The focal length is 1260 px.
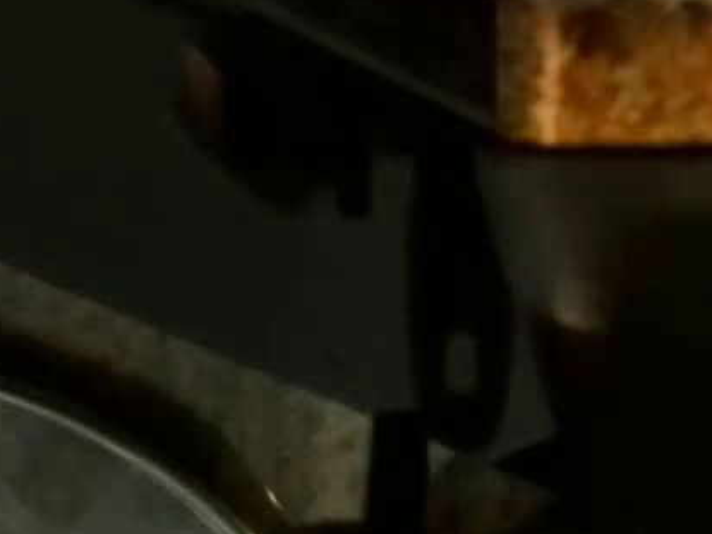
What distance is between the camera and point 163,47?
0.222m

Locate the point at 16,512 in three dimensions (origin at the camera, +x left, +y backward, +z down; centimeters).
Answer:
(6.8, -25.4, 5.0)

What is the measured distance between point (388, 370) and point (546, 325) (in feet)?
0.346

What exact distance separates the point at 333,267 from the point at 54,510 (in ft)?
0.253

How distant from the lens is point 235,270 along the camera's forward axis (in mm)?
236

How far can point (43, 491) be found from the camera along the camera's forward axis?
0.252 metres

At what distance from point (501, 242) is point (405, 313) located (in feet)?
0.318

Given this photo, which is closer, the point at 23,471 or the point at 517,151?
the point at 517,151

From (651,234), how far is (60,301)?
0.456 ft

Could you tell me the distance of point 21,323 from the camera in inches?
9.55

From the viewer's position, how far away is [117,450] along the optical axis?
242 millimetres

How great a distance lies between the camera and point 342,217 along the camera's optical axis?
0.232m

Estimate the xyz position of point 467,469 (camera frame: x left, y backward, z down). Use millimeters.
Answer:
(-23, -254, 42)

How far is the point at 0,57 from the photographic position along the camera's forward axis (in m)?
0.222

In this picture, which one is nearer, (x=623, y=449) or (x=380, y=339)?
(x=623, y=449)

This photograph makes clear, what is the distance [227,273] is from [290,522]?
58 millimetres

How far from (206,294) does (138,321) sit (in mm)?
14

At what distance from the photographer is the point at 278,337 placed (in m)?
0.241

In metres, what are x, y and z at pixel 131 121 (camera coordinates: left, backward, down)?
(0.039, -0.226, -0.025)

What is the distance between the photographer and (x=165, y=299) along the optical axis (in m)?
0.238

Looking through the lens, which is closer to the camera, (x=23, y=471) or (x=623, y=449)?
(x=623, y=449)
